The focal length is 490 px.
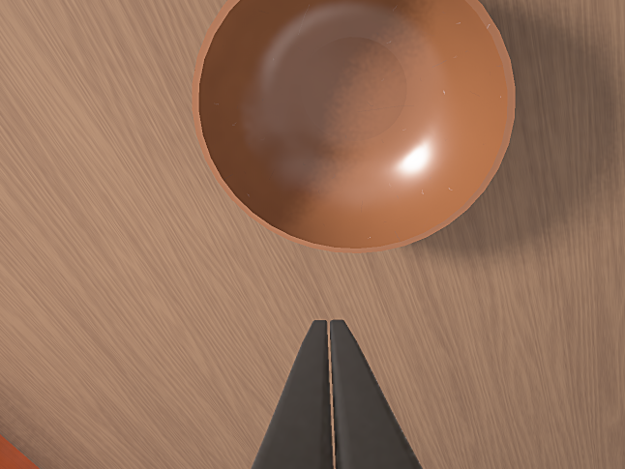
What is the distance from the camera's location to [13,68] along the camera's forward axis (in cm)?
26.2

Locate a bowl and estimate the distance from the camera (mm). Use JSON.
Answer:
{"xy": [353, 102], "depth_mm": 246}

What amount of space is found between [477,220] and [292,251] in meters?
0.11

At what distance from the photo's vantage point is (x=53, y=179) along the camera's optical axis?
0.30 meters

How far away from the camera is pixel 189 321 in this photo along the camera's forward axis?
36.0cm

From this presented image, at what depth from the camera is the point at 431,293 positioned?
317 mm

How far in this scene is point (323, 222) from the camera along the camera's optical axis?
0.838 feet

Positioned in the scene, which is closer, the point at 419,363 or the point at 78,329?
the point at 419,363

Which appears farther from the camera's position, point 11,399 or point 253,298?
point 11,399

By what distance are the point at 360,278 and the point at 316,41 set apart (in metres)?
0.15

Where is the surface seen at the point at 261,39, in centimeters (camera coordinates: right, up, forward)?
(-2.3, 9.0, 22.2)

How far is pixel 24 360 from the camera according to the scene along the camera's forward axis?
0.41 meters

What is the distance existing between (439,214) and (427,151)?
3.6 centimetres

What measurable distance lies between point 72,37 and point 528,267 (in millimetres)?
286

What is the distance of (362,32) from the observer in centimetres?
22.5

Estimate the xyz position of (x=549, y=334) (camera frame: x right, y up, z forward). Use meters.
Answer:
(0.159, -0.067, 0.326)

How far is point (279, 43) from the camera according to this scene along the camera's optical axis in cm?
22.9

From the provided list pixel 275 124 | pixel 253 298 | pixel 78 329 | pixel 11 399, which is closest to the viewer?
pixel 275 124
